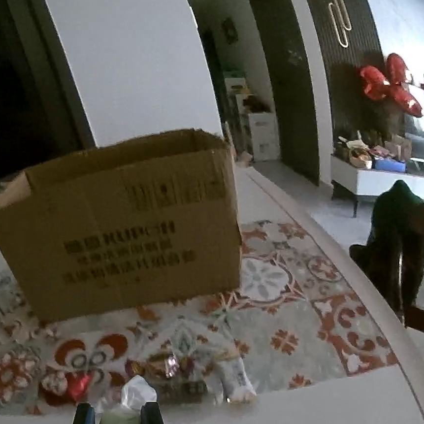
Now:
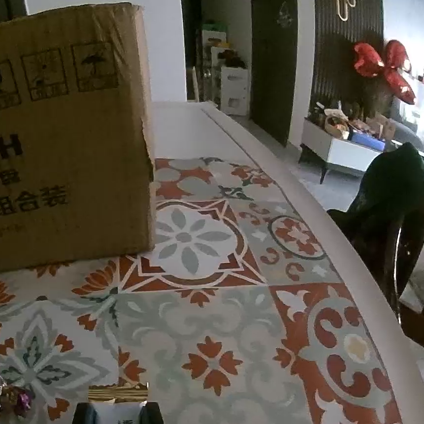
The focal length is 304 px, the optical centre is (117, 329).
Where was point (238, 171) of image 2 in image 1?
[282, 229]
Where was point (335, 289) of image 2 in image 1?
[349, 297]
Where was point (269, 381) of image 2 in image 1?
[315, 346]
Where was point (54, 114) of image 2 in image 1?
[193, 211]
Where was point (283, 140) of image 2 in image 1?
[315, 179]
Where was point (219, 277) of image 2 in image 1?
[281, 299]
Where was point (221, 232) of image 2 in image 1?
[278, 272]
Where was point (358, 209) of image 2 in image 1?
[371, 240]
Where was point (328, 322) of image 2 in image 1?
[346, 315]
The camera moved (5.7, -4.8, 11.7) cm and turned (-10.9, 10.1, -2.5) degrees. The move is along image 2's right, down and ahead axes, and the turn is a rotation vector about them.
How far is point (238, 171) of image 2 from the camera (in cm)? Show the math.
Match in image 1: (282, 229)
Lens distortion: too large to triangulate
Depth by eye ≈ 25.0 cm
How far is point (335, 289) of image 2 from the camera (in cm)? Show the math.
Match in image 1: (349, 297)
Lens distortion: too large to triangulate
Depth by eye ≈ 15.7 cm
